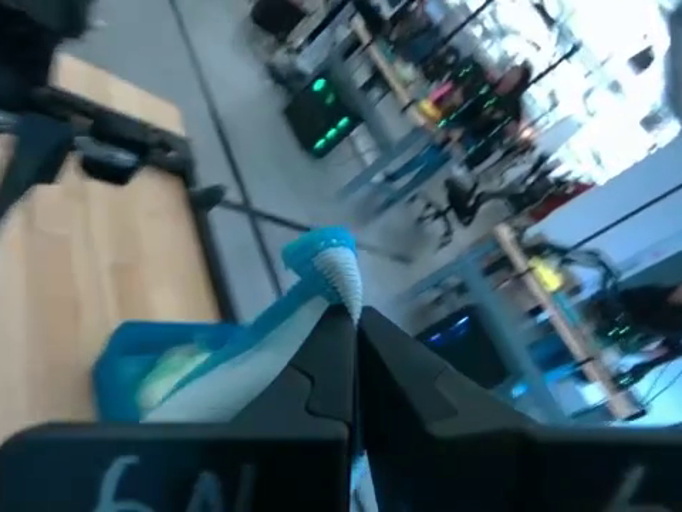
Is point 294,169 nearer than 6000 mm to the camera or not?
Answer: Yes
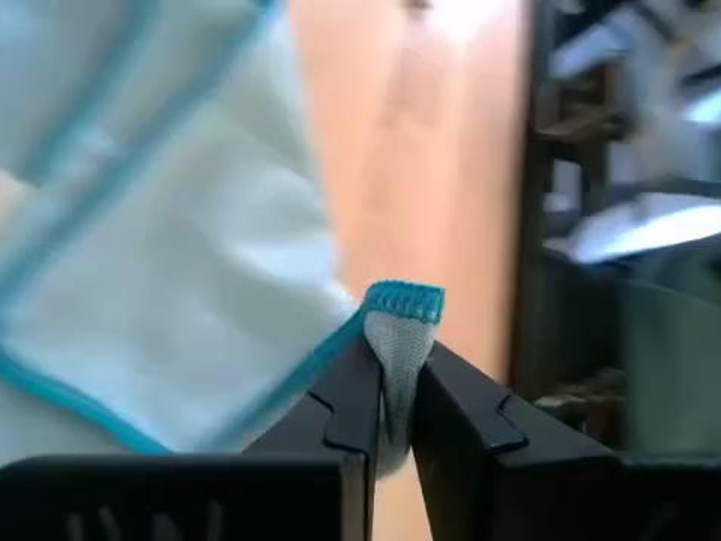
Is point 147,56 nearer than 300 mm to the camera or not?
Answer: Yes
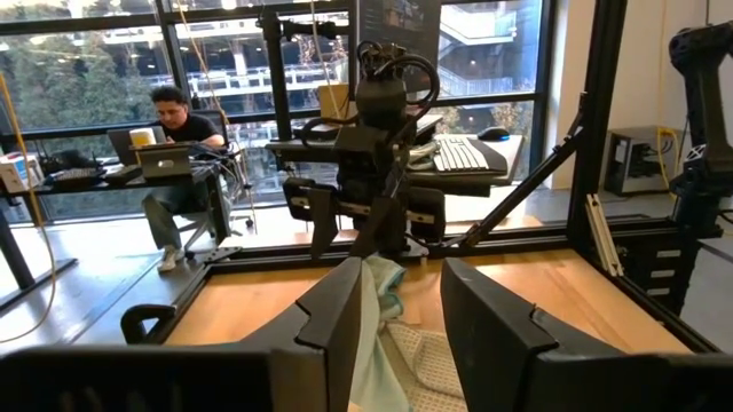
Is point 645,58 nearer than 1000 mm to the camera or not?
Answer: No
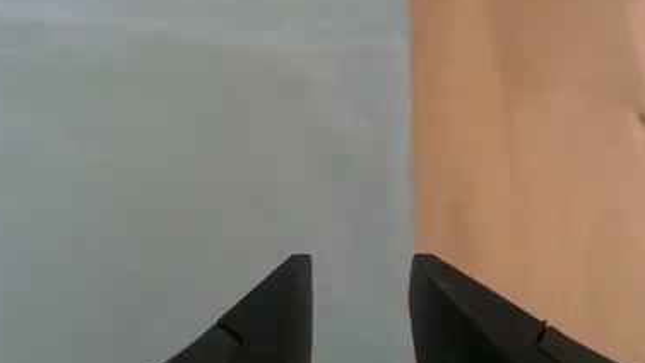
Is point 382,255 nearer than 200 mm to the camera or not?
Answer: Yes
